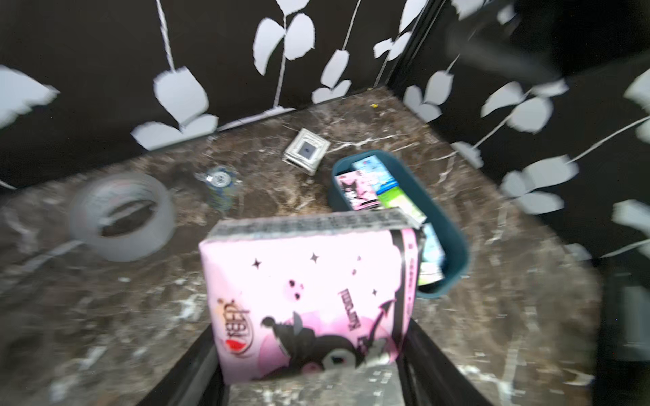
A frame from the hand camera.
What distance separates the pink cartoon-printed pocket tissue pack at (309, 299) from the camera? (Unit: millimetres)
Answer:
Approx. 68 mm.
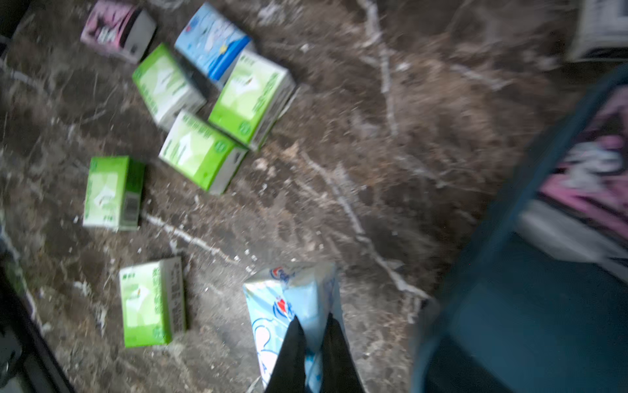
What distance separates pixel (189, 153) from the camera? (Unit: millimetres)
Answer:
Approx. 219 mm.
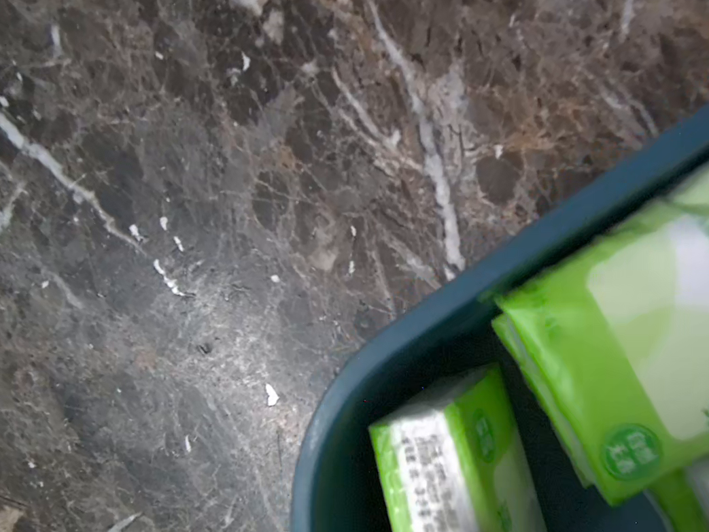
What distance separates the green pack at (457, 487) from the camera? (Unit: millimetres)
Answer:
Approx. 98 mm.
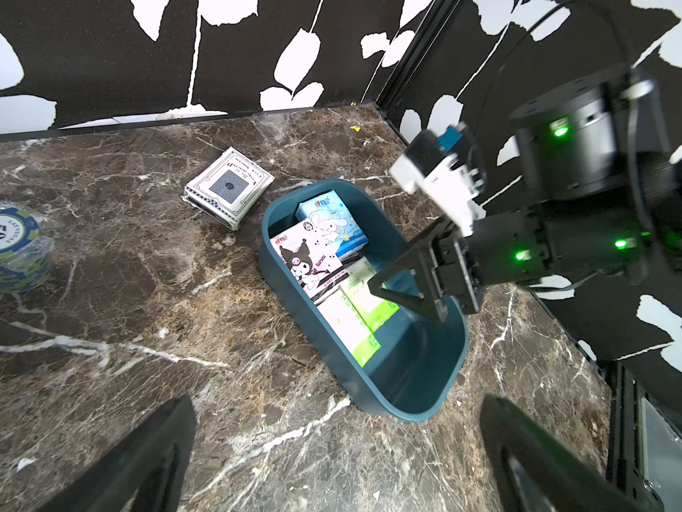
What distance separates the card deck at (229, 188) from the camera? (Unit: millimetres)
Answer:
Approx. 332 mm.
